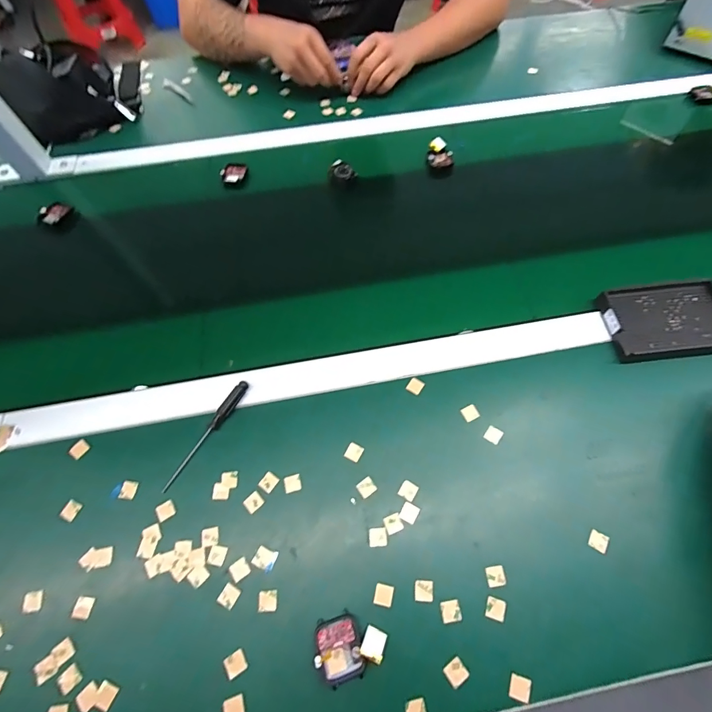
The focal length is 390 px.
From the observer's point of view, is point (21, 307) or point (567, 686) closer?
point (567, 686)

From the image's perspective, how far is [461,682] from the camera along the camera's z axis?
325mm

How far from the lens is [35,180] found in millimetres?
632

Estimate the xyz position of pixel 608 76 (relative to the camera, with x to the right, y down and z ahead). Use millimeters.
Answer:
(544, -601, 786)

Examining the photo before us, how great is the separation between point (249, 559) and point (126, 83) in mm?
887

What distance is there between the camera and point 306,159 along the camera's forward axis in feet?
2.114

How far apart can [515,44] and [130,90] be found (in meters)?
0.797

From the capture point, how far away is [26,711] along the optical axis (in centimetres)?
34.2

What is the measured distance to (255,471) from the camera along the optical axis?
1.344 feet

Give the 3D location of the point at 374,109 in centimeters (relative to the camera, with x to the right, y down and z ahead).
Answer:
(3.6, -45.7, 70.5)

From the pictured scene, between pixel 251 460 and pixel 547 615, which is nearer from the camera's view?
pixel 547 615

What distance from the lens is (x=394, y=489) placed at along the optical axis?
1.288 feet

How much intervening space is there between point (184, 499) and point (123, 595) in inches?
3.54

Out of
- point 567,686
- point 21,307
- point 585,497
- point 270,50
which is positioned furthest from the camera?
point 21,307

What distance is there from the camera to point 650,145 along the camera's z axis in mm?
1005

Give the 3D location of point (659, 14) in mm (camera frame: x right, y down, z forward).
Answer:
(606, -681, 719)

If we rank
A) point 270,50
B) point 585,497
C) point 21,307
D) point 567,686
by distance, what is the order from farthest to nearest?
point 21,307 → point 270,50 → point 585,497 → point 567,686

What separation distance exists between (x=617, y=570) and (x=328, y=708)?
275 mm

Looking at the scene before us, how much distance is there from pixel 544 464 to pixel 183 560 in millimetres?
363

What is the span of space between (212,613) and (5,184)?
0.712 m

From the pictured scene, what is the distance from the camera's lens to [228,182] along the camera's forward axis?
0.611 meters

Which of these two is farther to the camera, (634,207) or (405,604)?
(634,207)

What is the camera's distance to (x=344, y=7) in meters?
0.783
